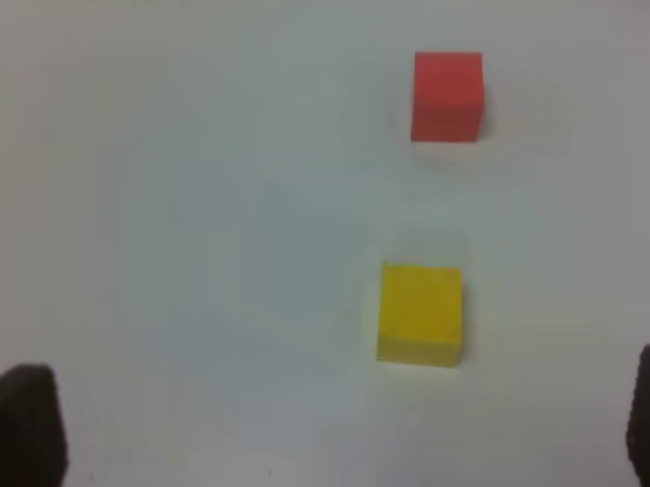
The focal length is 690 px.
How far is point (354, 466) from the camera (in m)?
0.334
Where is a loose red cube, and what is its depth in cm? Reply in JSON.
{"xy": [448, 95], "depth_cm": 40.6}
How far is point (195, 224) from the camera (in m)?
0.412
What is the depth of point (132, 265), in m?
0.399
